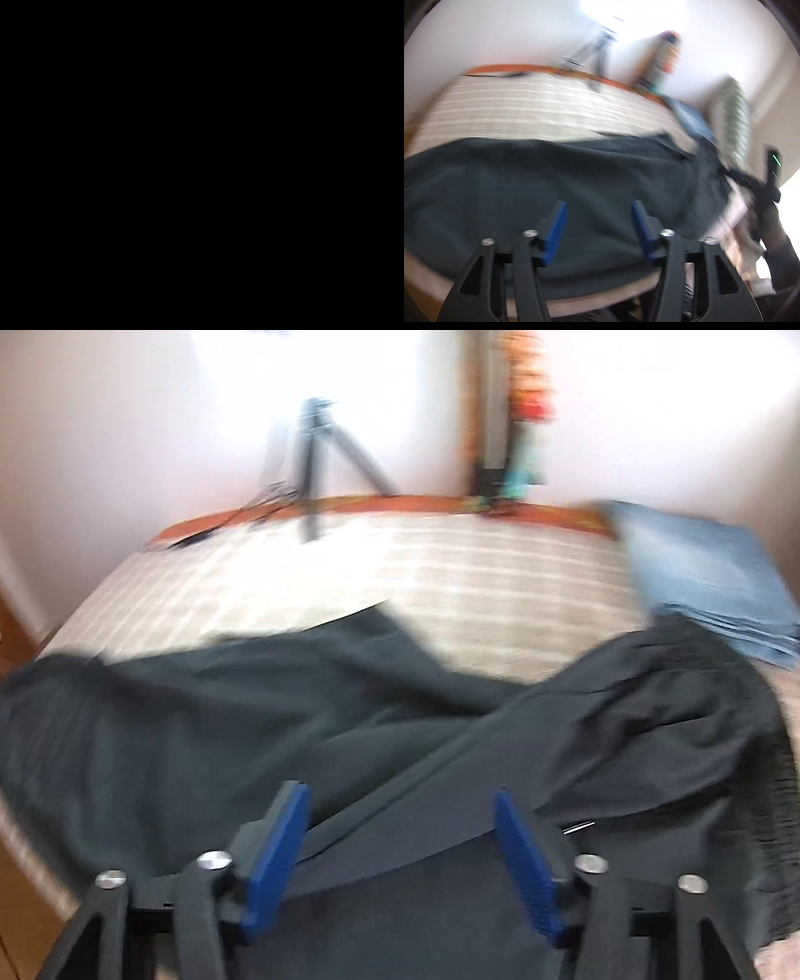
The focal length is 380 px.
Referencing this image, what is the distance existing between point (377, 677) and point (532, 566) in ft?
0.766

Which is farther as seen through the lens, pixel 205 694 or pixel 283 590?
pixel 283 590

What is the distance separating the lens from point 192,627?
36.2 centimetres

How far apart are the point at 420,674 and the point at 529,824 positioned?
6.56 inches

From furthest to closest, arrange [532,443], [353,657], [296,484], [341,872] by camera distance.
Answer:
[296,484] > [532,443] > [353,657] > [341,872]

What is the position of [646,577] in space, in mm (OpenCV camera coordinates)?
(248, -83, 316)

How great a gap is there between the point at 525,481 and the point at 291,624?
316 mm

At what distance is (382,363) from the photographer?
0.389 metres

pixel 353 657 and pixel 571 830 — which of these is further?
pixel 353 657

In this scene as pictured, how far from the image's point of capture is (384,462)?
1.639 ft

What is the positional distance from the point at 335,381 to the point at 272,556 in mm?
269

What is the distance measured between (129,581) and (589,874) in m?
0.670

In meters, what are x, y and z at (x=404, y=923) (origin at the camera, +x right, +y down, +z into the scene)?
(0.002, 0.132, 0.152)

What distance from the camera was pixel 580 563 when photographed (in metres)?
0.388

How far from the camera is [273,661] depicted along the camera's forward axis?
0.283 metres

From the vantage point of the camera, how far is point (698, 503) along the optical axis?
0.396 metres

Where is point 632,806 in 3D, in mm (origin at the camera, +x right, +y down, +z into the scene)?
(138, 86, 179)

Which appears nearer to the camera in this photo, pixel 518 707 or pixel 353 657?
pixel 518 707

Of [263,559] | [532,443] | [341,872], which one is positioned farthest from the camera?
[263,559]

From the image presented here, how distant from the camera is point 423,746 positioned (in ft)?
0.738

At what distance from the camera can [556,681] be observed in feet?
0.740

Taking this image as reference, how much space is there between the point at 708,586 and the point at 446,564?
293 millimetres

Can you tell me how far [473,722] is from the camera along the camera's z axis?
0.220 meters
